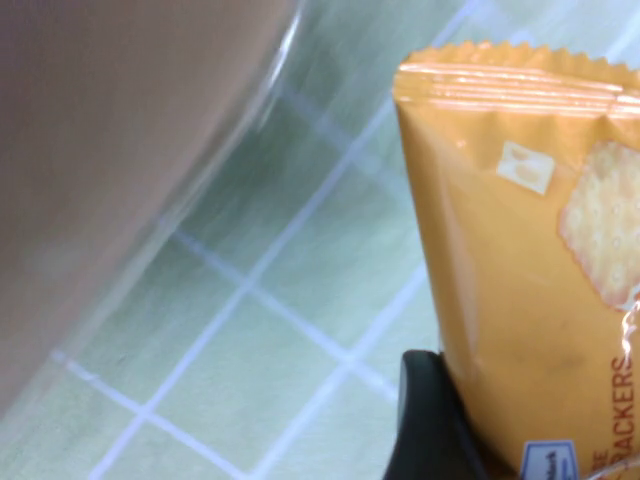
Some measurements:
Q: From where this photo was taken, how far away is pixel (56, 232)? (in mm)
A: 176 mm
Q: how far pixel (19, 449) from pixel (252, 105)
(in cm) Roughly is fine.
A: 13 cm
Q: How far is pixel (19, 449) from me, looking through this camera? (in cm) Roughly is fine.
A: 19 cm
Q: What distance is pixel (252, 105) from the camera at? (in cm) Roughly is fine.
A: 18 cm
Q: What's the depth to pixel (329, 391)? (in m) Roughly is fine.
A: 0.19 m
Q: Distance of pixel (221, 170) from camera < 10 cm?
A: Nope
